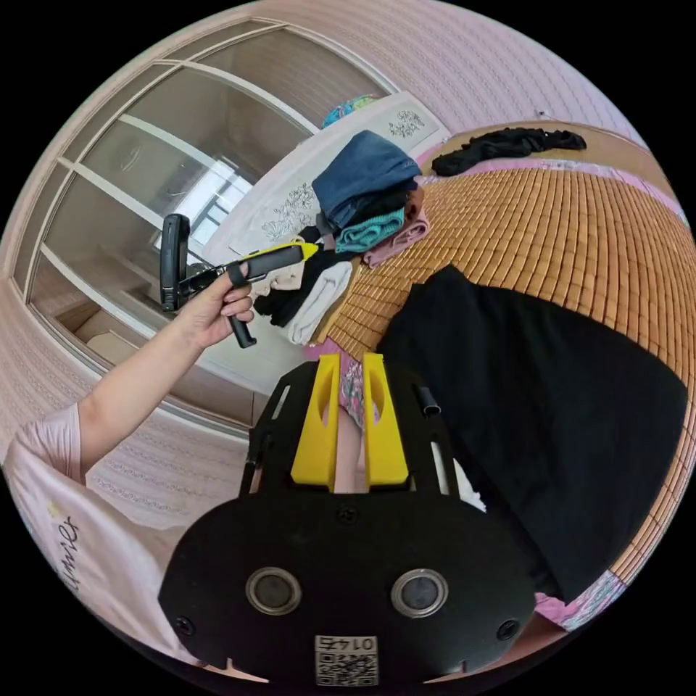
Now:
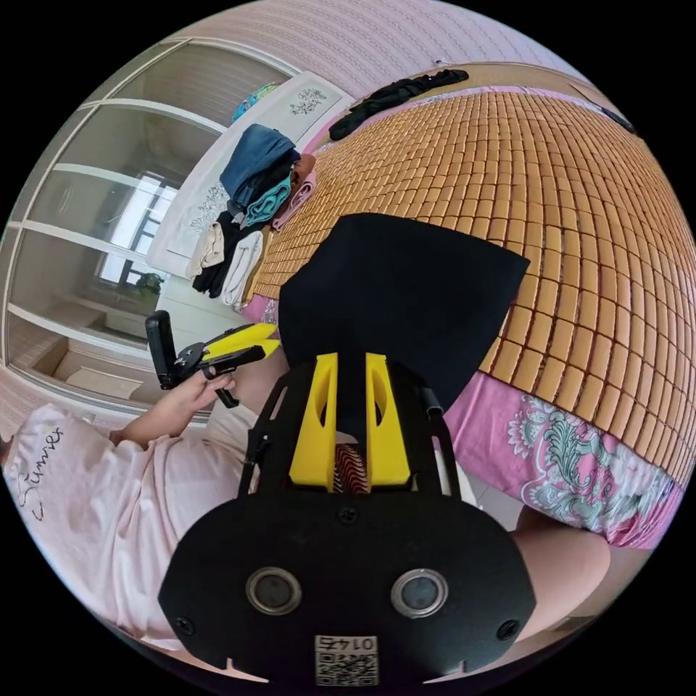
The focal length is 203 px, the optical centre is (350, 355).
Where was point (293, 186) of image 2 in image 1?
[405, 221]
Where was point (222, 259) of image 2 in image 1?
[298, 285]
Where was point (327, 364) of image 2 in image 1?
moved
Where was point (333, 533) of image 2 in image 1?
on the gripper
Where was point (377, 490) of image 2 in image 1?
on the gripper
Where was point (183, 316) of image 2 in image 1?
hidden
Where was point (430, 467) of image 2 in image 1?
on the gripper
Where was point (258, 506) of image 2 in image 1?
on the gripper
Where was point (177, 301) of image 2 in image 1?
hidden
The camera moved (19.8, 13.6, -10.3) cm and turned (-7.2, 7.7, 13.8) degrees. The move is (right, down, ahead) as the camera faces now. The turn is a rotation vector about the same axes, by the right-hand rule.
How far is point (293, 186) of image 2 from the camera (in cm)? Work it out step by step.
In image 1: (405, 221)
Lens distortion: too large to triangulate
Depth ≈ 57.3 cm
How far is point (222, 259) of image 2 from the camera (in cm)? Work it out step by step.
In image 1: (298, 285)
Lens distortion: too large to triangulate
Depth ≈ 62.8 cm
